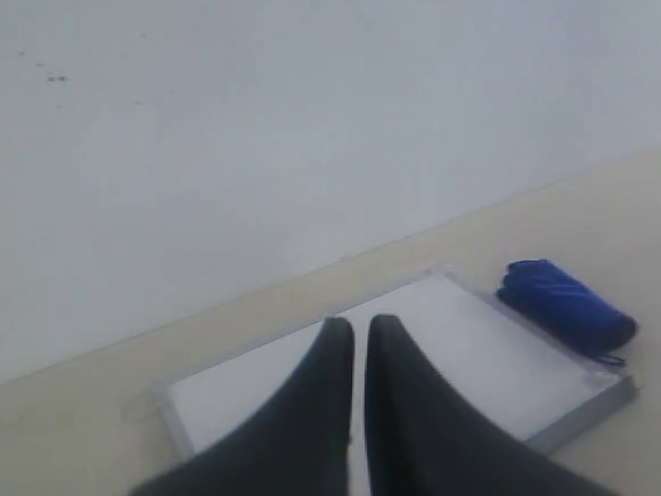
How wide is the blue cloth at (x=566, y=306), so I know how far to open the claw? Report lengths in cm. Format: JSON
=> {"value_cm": 7.0}
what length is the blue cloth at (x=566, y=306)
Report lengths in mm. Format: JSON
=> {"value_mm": 161}
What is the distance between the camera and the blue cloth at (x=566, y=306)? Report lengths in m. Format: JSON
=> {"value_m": 0.639}
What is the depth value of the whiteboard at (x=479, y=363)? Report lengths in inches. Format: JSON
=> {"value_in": 24.0}
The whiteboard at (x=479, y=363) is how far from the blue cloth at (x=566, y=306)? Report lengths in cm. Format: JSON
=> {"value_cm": 12.3}
